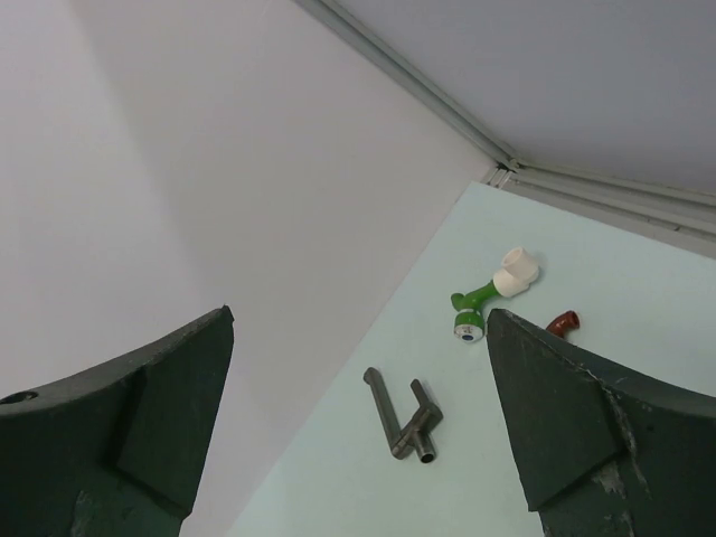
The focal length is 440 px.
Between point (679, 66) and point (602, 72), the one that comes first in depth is point (679, 66).
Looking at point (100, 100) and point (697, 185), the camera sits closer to point (697, 185).
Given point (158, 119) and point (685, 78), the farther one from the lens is point (158, 119).
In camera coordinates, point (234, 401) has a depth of 85 centimetres.
